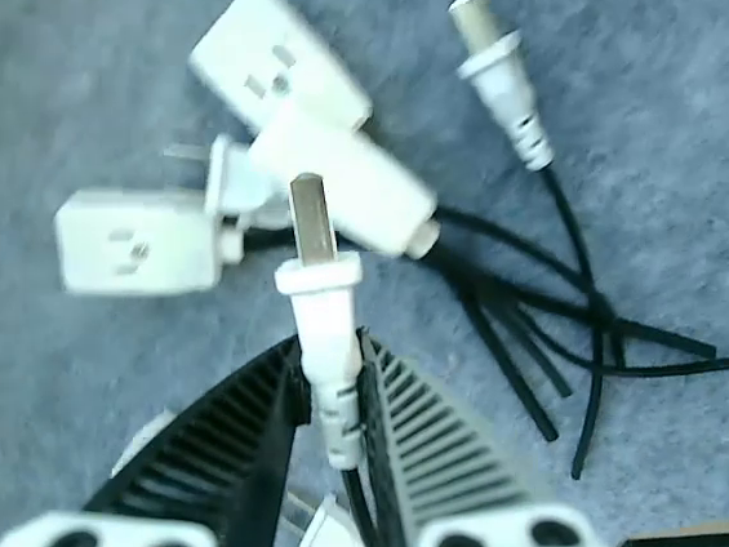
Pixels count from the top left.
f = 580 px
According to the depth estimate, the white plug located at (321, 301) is one hundred fifteen millimetres from the camera.
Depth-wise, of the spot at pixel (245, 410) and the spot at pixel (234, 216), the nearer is the spot at pixel (245, 410).
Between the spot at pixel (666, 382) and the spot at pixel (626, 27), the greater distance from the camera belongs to the spot at pixel (666, 382).
